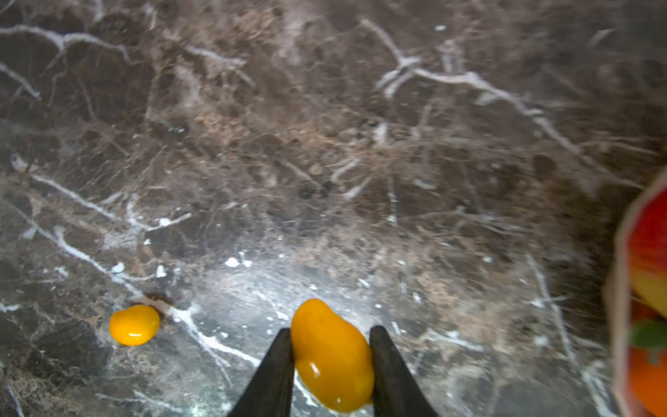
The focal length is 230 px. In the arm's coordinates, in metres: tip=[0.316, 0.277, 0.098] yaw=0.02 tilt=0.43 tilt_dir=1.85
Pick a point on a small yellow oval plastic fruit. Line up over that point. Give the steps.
Small yellow oval plastic fruit: pixel (330, 346)
Going straight down, the gripper lands at: (330, 340)
Gap right in the image ≈ 0.001 m
Gap up in the image ≈ 0.006 m, ignoring height (the point only appears below the landing spot because of the viewpoint)
Image right, in the arm's axes = (cos(yaw), sin(yaw)) = (cos(0.02), sin(0.02)) = (1.000, 0.020)
Image up, in the arm's axes = (-sin(yaw), cos(yaw)) = (-0.020, 1.000)
Move = gap right × image right + gap up × image up = 0.001 × (1.000, 0.020) + 0.006 × (-0.020, 1.000) = (0.001, 0.006) m
Goal = tip + move = (0.316, 0.277) + (0.001, 0.006) = (0.317, 0.283) m
Distance to move = √(0.001² + 0.006²) = 0.006 m
Lined up before moving (within 0.02 m)? 0.006 < 0.02, so yes
